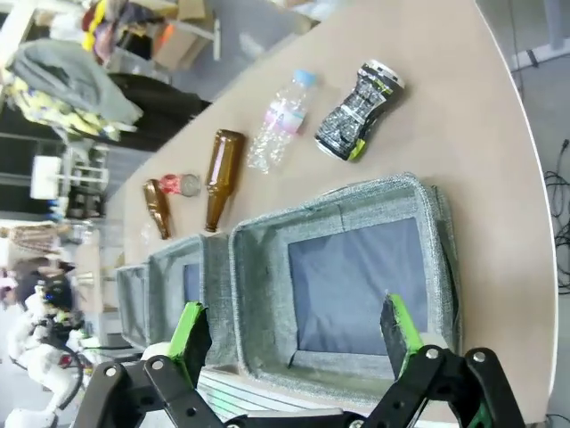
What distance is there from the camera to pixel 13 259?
3.357 m

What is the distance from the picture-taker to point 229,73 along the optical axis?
86.95 inches

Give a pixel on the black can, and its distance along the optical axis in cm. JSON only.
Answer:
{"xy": [359, 111], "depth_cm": 37.0}

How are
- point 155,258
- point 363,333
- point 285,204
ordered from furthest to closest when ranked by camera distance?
point 155,258
point 285,204
point 363,333

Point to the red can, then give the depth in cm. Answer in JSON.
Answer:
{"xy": [185, 184], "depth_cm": 69.2}

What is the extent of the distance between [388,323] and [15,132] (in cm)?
671.4

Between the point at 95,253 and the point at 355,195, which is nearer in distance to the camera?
the point at 355,195

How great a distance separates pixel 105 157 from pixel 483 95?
18.749 feet

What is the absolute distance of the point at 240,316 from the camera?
17.24 inches

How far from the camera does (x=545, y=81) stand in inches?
31.09

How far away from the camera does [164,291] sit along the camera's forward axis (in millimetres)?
710

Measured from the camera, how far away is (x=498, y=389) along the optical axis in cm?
6.9

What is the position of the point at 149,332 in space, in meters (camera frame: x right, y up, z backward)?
(-0.307, -0.252, -0.655)

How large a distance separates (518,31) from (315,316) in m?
1.204

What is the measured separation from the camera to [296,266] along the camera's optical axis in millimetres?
470

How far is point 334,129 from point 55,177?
5.345 metres

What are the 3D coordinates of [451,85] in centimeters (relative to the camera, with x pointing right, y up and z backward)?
(19.5, 15.9, -32.3)

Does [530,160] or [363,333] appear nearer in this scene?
[530,160]

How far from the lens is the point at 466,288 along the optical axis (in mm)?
303
